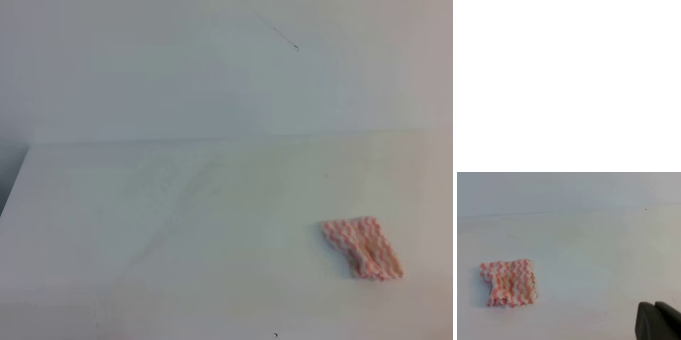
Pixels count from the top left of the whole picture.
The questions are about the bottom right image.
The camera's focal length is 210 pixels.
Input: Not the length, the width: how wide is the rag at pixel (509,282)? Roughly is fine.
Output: Best guess: 0.08 metres.
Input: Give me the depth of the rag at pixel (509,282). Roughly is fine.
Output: The rag at pixel (509,282) sits about 0.35 metres away.
